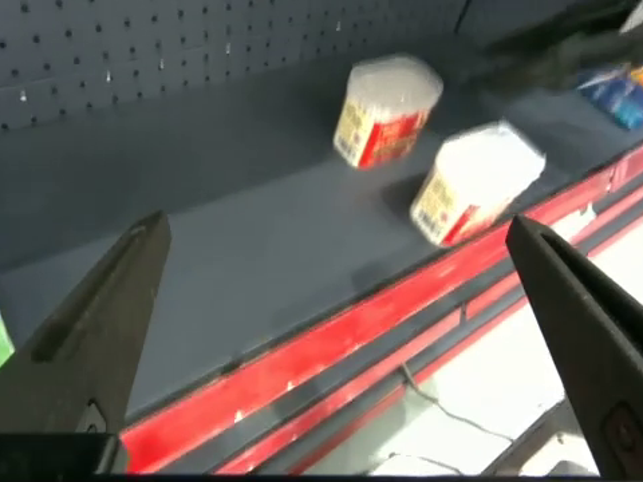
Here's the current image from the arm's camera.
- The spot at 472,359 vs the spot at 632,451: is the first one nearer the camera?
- Nope.
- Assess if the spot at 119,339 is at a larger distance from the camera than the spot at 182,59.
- Nope.
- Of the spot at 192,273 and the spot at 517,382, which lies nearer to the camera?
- The spot at 192,273 sits closer.
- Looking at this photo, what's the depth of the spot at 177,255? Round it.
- About 34 cm from the camera.
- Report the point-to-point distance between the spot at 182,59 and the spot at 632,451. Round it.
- Around 46 cm.
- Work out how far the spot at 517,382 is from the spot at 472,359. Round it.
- About 16 cm apart.
